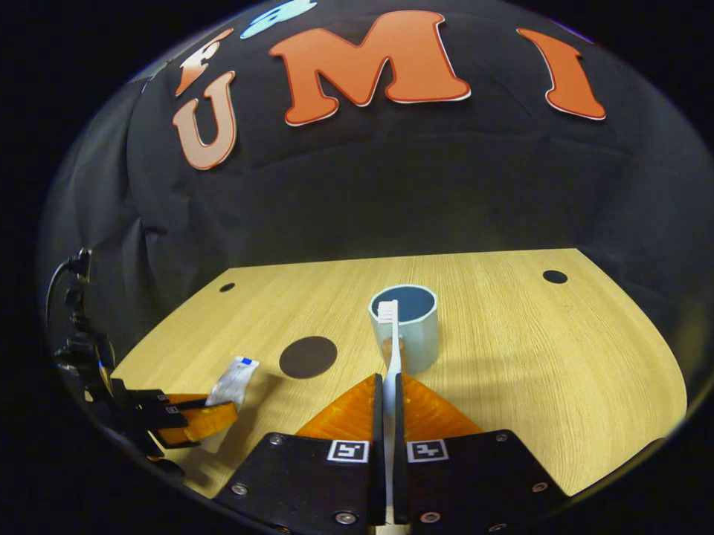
Q: Which is closer: pixel (528, 200), the coaster at pixel (308, 357)? Answer in a sentence.
A: Pretty sure it's the coaster at pixel (308, 357).
Q: Need depth of pixel (544, 235) from the camera. A rough figure will do. Answer in a sentence.
A: It's about 42 cm away.
Q: What's the camera depth reading for the tube at pixel (233, 380)? A rough figure will do. Answer in a sentence.
A: Its depth is about 24 cm.
Q: Relative to the camera, is pixel (551, 279) farther off than pixel (407, 388)? (Y/N)
A: Y
Q: Of the two, pixel (297, 152) and pixel (317, 432), which one is farther back? Answer in a sentence.
A: Pixel (297, 152) is more distant.
Q: Check: pixel (224, 237) nearer than 100 cm to camera? (Y/N)
A: Y
Q: What distance separates the tube at pixel (233, 380) from the coaster at pixel (308, 357)? A rough figure will do. Answer in a sentence.
A: The distance is about 12 cm.
